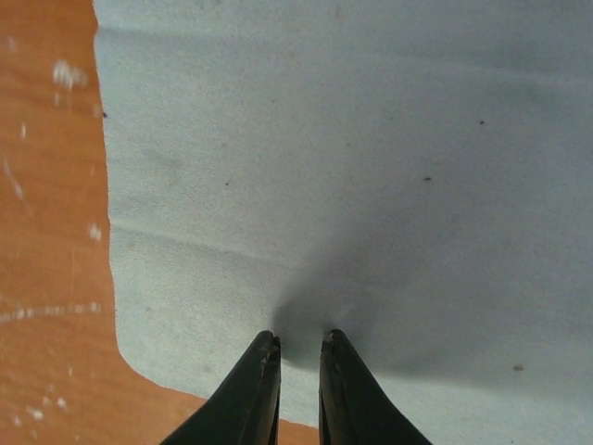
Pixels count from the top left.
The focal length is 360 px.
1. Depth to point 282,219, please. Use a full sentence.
The range from the camera to point 282,219 is 8.5 cm.
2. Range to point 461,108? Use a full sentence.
The camera's distance to point 461,108 comes out to 7.0 cm.
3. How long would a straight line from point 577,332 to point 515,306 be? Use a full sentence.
Point 577,332 and point 515,306 sit about 1.5 cm from each other.
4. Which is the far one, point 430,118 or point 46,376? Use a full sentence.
From the camera's viewpoint, the farther of point 430,118 and point 46,376 is point 46,376.
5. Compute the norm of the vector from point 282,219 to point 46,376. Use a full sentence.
The 3D distance between point 282,219 and point 46,376 comes to 10.7 cm.
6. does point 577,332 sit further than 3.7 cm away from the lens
Yep.
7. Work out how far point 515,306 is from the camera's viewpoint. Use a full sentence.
The scene depth at point 515,306 is 8.1 cm.
